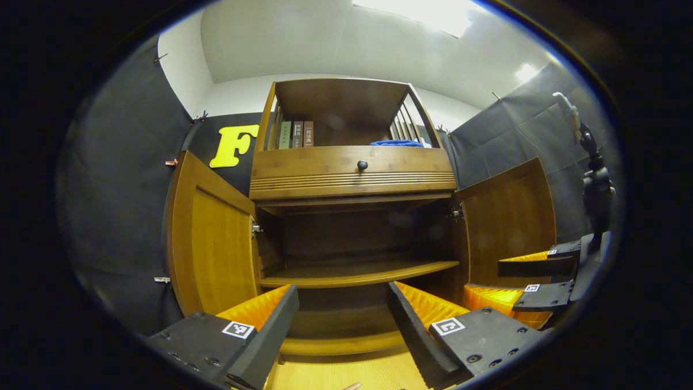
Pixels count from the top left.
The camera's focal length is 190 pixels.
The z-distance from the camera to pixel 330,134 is 36.3 in.
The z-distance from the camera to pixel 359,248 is 28.6 in.
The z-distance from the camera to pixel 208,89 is 60.2 in.
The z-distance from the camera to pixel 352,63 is 68.4 in.
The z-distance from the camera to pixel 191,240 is 6.0 in.
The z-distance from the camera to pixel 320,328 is 20.6 in.
